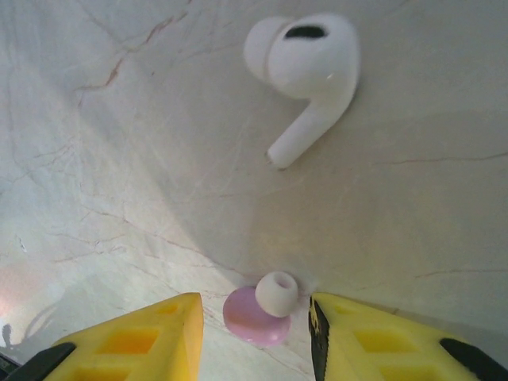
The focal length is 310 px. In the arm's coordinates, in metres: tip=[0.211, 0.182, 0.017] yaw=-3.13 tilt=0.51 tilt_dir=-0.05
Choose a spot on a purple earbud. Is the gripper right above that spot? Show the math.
Purple earbud: pixel (258, 316)
Spot straight below the gripper: (255, 309)
Gap right in the picture ≈ 0.001 m
Gap up in the picture ≈ -0.001 m
Picture right, in the arm's axes = (cos(yaw), sin(yaw)) = (cos(-3.13), sin(-3.13)) = (-1.000, -0.012)
Picture up, in the arm's axes = (-sin(yaw), cos(yaw)) = (0.012, -1.000)
Move = gap right × picture right + gap up × picture up = 0.001 × (-1.000, -0.012) + (-0.001) × (0.012, -1.000) = (-0.001, 0.001) m
Goal = tip + move = (0.211, 0.182) + (-0.001, 0.001) = (0.210, 0.183) m
Length of the move = √((-0.001)² + 0.001²) = 0.001 m
Lined up (within 0.02 m)? 0.001 < 0.02, so yes
